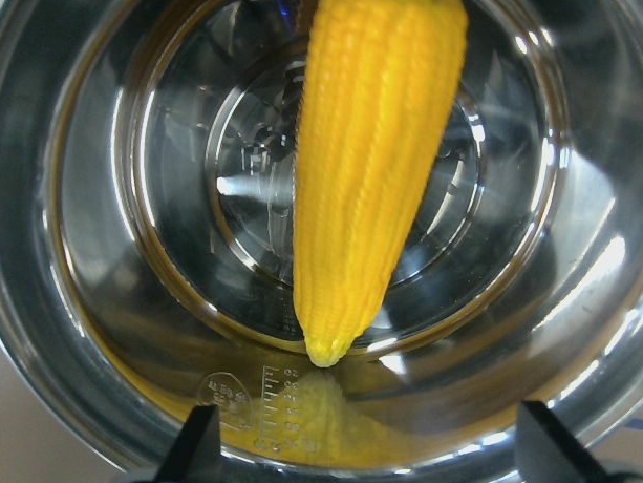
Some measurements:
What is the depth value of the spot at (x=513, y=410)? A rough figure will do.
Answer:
21 cm
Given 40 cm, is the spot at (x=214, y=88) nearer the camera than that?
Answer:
yes
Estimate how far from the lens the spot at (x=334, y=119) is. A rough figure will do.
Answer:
17 cm
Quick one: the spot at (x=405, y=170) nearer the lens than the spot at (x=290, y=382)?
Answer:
yes
